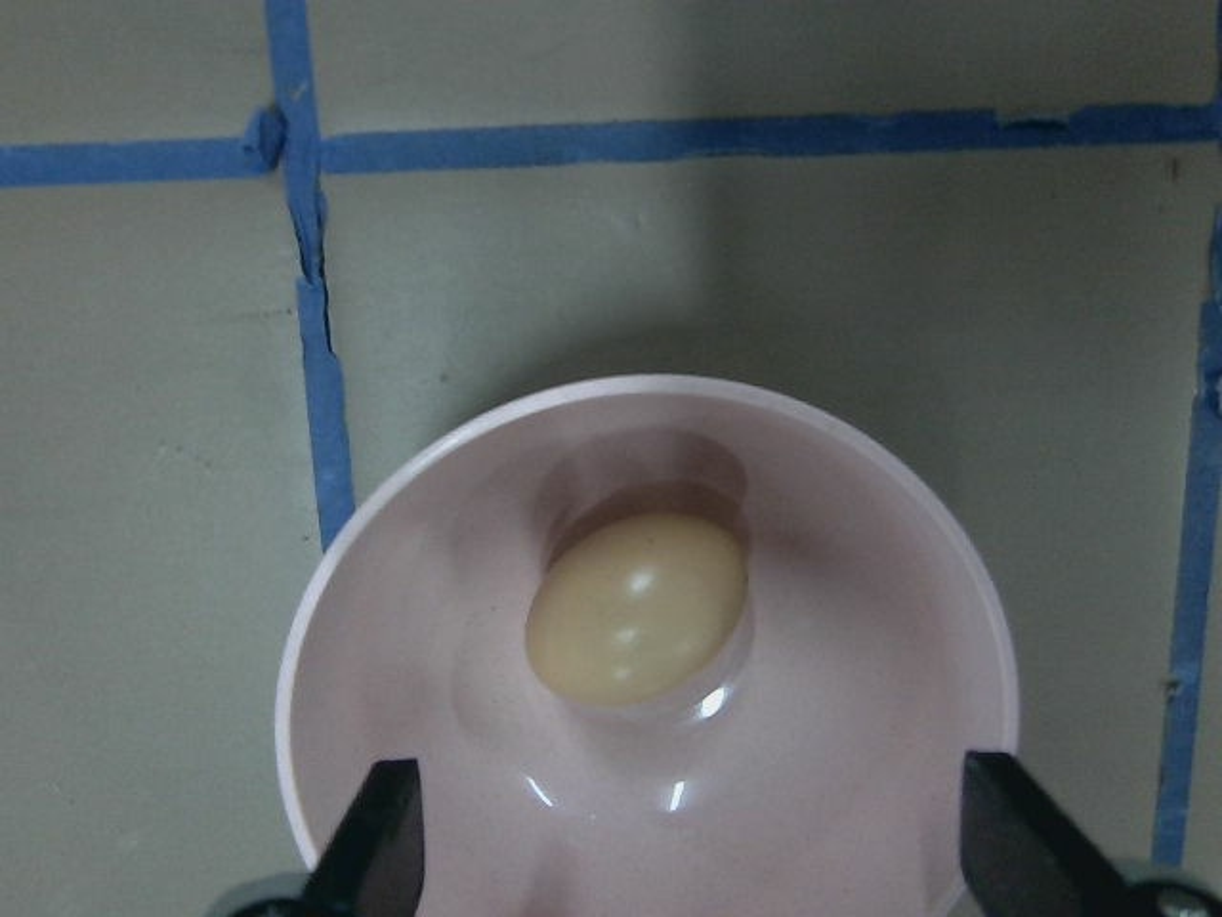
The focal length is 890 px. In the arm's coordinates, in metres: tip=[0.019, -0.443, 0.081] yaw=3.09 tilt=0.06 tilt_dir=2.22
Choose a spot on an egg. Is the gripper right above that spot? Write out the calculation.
Egg: at (638, 606)
Where the gripper would land: (661, 672)
Offset right in the image ≈ -0.005 m
Offset up in the image ≈ 0.016 m
Image right, in the arm's axes = (cos(yaw), sin(yaw)) = (cos(3.09), sin(3.09)) = (-0.999, 0.052)
Image up, in the arm's axes = (-sin(yaw), cos(yaw)) = (-0.052, -0.999)
Move = offset right * image right + offset up * image up = -0.005 * (-0.999, 0.052) + 0.016 * (-0.052, -0.999) = (0.004, -0.016) m
Target = tip + move = (0.019, -0.443) + (0.004, -0.016) = (0.023, -0.459) m
Length of the move = sqrt(0.004^2 + (-0.016)^2) = 0.016 m
Lined up (within 0.02 m)? 0.016 < 0.02, so yes
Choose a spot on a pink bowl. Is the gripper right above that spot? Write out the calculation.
Pink bowl: at (791, 784)
Where the gripper would land: (661, 672)
Offset right in the image ≈ 0.034 m
Offset up in the image ≈ -0.035 m
Image right, in the arm's axes = (cos(yaw), sin(yaw)) = (cos(3.09), sin(3.09)) = (-0.999, 0.052)
Image up, in the arm's axes = (-sin(yaw), cos(yaw)) = (-0.052, -0.999)
Move = offset right * image right + offset up * image up = 0.034 * (-0.999, 0.052) + (-0.035) * (-0.052, -0.999) = (-0.032, 0.037) m
Target = tip + move = (0.019, -0.443) + (-0.032, 0.037) = (-0.013, -0.406) m
Length of the move = sqrt((-0.032)^2 + 0.037^2) = 0.049 m
Lined up (within 0.02 m)? 0.049 >= 0.02, so no
